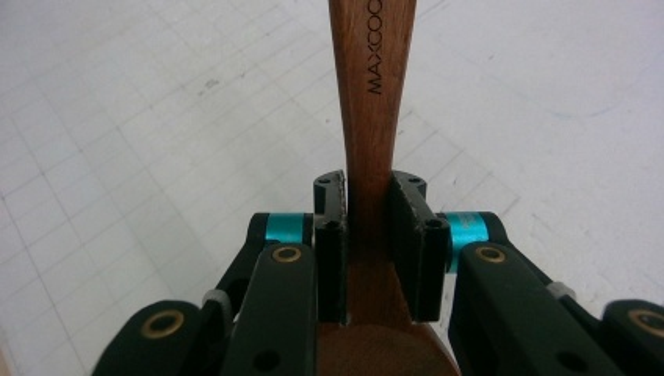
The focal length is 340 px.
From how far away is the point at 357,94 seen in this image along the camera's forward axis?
8.3 cm

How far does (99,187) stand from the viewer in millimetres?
194

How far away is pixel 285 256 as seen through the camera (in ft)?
0.23

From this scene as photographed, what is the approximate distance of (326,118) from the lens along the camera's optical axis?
0.21 metres

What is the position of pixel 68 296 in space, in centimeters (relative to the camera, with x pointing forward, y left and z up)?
(16.8, 13.1, -5.4)

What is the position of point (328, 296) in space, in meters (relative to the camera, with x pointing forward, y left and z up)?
(0.076, 0.001, -0.025)

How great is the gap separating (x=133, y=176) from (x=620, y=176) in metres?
0.27

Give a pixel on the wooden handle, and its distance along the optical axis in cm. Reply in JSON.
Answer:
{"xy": [368, 118], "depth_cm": 8.5}

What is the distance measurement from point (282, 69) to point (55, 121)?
0.15 metres

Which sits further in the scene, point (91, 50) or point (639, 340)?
point (91, 50)

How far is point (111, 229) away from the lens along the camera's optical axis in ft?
0.60

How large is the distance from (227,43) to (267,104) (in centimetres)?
6.5

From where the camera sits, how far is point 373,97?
0.272 feet

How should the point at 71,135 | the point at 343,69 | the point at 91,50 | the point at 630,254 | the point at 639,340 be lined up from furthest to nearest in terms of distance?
the point at 91,50 → the point at 71,135 → the point at 630,254 → the point at 343,69 → the point at 639,340

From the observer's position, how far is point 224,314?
63mm

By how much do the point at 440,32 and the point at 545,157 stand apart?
112 mm

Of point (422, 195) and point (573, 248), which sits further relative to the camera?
point (573, 248)

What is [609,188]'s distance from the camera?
0.18 meters
